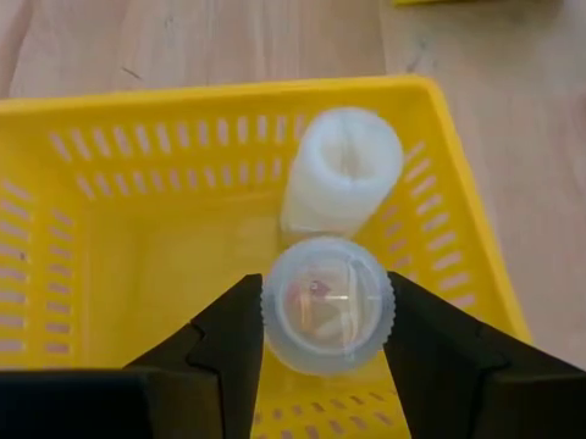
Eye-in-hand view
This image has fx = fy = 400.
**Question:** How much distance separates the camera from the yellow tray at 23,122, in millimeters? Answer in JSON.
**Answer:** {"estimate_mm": 119}

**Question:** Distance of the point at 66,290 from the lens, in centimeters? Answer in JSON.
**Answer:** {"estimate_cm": 14.1}

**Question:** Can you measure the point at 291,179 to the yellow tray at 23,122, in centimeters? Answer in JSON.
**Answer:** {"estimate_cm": 8.6}

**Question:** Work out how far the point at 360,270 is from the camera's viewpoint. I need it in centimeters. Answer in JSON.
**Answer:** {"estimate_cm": 9.5}

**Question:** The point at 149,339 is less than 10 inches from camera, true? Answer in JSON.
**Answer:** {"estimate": true}

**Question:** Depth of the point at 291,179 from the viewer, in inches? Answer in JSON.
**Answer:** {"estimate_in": 5.4}

